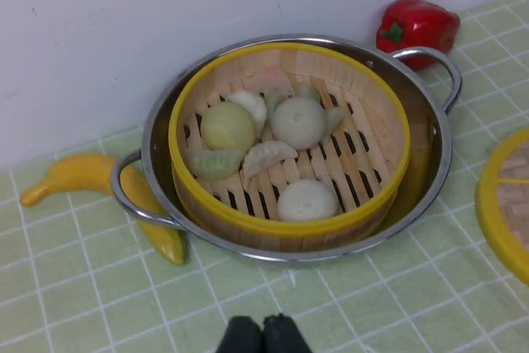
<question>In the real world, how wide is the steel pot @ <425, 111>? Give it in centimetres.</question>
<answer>27.0</answer>
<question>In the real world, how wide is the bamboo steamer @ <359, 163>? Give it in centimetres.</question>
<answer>20.9</answer>
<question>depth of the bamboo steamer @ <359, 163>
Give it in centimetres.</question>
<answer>52.9</answer>
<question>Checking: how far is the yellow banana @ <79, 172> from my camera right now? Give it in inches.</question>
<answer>21.8</answer>
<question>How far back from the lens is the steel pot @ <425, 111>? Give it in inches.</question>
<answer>20.8</answer>
